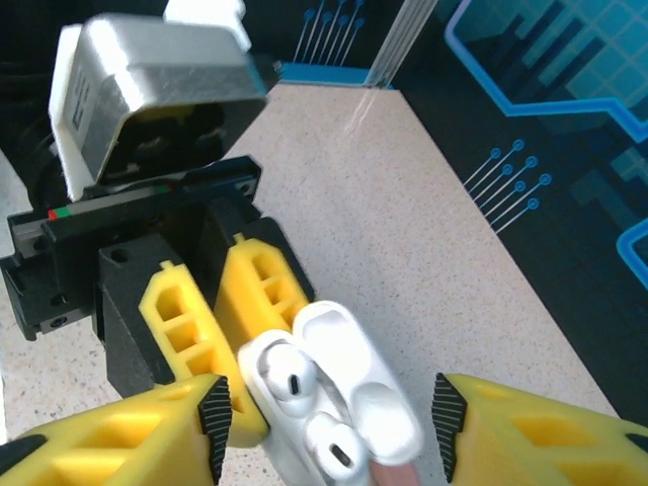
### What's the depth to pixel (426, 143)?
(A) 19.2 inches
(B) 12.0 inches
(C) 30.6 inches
(C)

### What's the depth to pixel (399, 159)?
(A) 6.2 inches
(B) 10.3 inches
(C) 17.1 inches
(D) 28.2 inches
(D)

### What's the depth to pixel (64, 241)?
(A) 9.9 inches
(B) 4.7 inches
(B)

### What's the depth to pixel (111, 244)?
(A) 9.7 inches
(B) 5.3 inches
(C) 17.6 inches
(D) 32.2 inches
(B)

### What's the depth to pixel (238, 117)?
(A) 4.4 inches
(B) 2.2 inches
(A)

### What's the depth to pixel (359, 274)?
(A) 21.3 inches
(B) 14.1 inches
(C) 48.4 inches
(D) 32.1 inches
(A)

